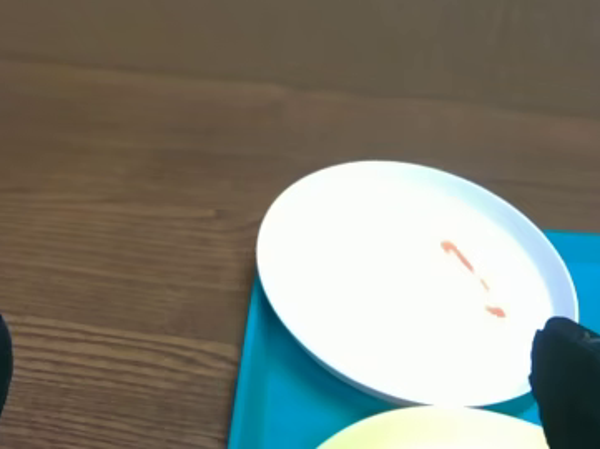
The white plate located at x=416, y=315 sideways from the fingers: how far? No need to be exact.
84 mm right.
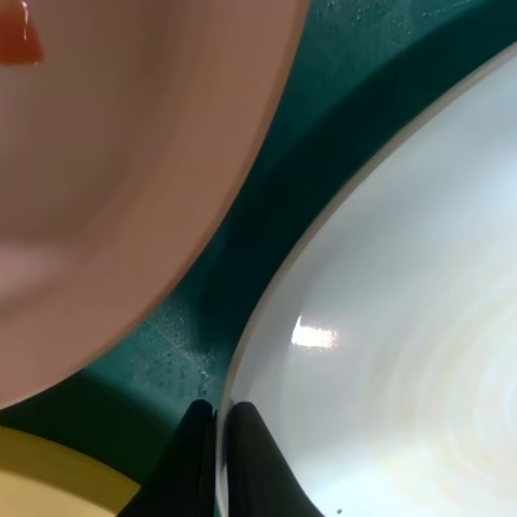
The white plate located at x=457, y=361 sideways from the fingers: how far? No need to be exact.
55 mm right.
